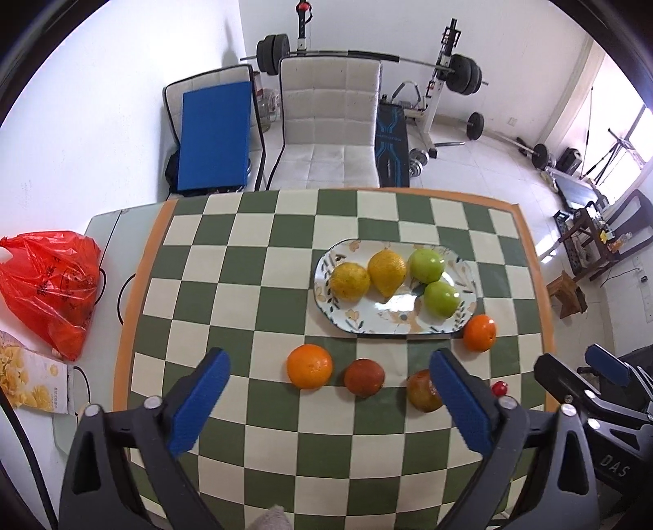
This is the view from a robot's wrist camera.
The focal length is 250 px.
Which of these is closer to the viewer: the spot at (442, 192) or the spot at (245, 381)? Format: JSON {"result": "spot at (245, 381)"}
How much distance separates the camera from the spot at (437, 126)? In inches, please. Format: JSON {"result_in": 72.4}
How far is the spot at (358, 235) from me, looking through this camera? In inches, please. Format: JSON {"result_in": 17.5}
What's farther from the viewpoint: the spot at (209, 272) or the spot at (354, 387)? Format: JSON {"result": "spot at (209, 272)"}
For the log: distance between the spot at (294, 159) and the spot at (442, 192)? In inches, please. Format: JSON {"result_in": 26.3}
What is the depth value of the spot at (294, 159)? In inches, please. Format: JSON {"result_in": 37.5}
